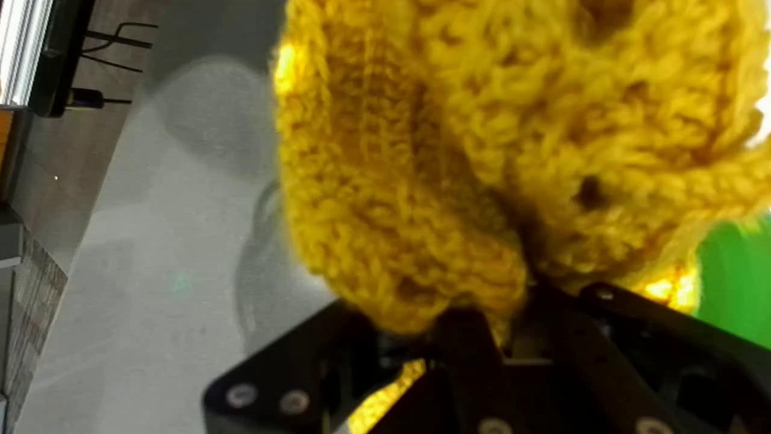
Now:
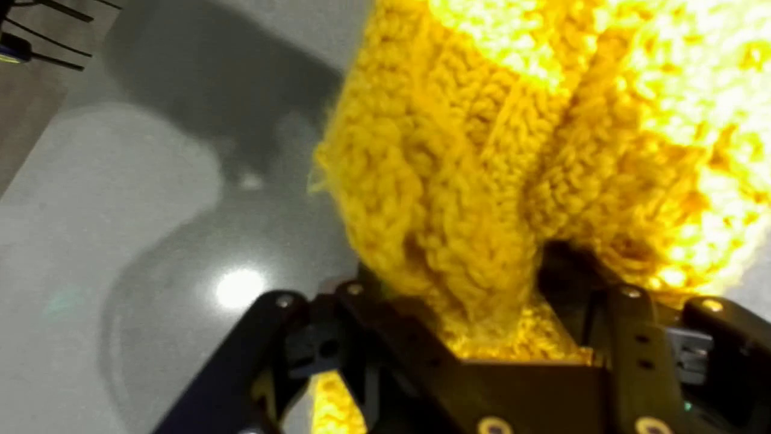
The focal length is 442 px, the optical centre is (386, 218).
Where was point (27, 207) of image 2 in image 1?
[94, 264]
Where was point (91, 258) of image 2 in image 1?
[144, 306]
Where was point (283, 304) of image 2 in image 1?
on the gripper
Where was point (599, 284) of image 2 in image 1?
on the gripper
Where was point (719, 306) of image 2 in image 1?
on the gripper
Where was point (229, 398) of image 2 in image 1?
on the gripper
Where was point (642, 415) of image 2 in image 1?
on the gripper
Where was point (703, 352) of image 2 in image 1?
on the gripper
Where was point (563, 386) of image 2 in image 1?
on the gripper
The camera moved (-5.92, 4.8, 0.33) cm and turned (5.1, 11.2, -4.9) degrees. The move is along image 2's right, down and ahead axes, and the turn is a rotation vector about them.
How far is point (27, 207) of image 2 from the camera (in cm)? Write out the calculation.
In image 1: (94, 264)
Lens distortion: small
With the camera's turn undone = (94, 264) rotated by (-5.1, -11.2, 4.9) degrees = (-61, 282)
Shift in x = -61 - 27 = -88 px
Pixels from centre = -61 - 386 = -447 px
Depth = (focal length * move right - pixels from centre * move ahead) / shift = (442 * (-5.92) - (-447) * 0.33) / (-88) = (-2616.64 - (-147.51)) / (-88) = -2469.13 / (-88) = 28.1 cm
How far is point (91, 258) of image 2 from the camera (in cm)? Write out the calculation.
In image 1: (144, 306)
Lens distortion: small
With the camera's turn undone = (144, 306) rotated by (-5.1, -11.2, 4.9) degrees = (-1, 335)
Shift in x = -1 - 91 = -92 px
Pixels from centre = -1 - 386 = -387 px
Depth = (focal length * move right - pixels from centre * move ahead) / shift = (442 * (-5.92) - (-387) * 0.33) / (-92) = (-2616.64 - (-127.71)) / (-92) = -2488.93 / (-92) = 27.1 cm
